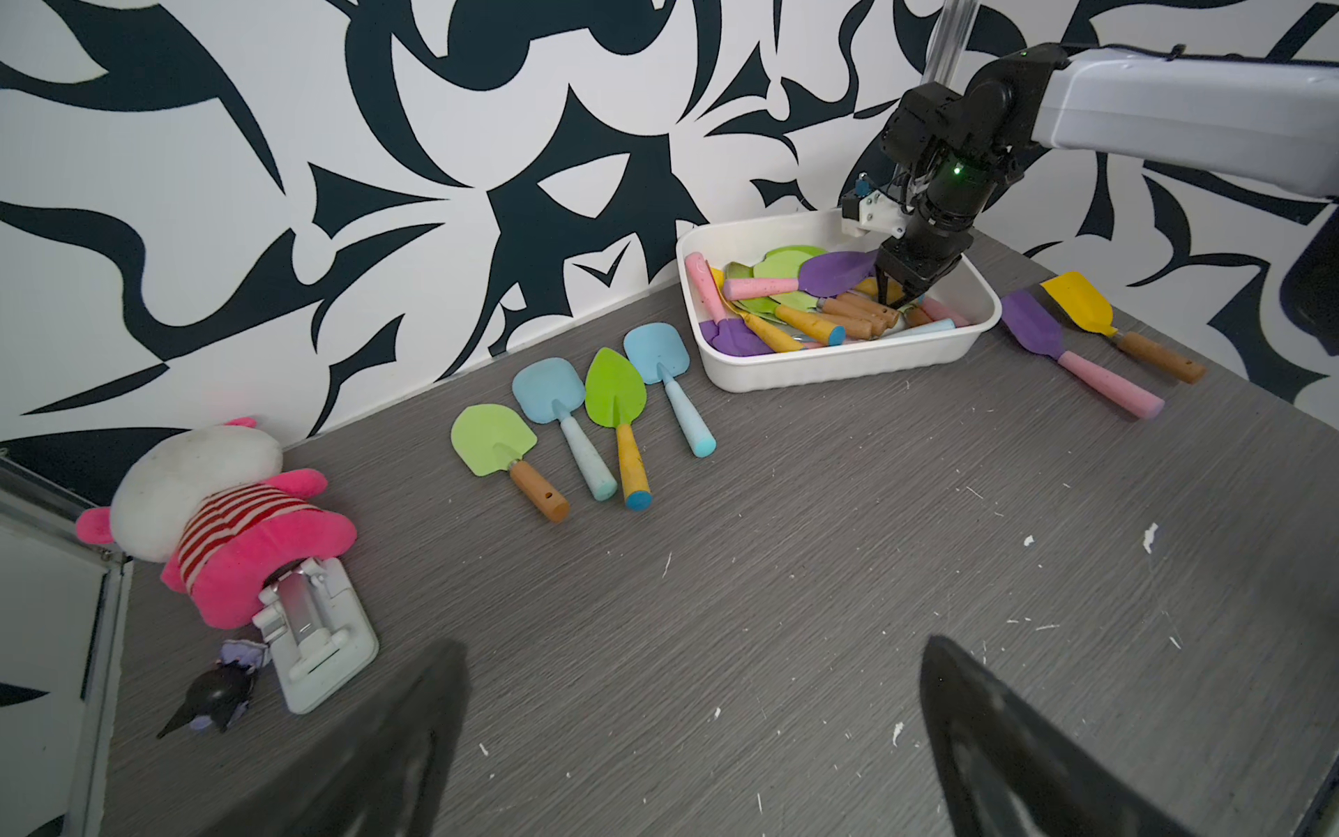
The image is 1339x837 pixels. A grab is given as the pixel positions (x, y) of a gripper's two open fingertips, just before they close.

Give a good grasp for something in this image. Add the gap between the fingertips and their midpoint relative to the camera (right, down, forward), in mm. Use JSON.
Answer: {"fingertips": [[600, 441], [651, 428]], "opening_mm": 56, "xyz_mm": [-62, 32, 513]}

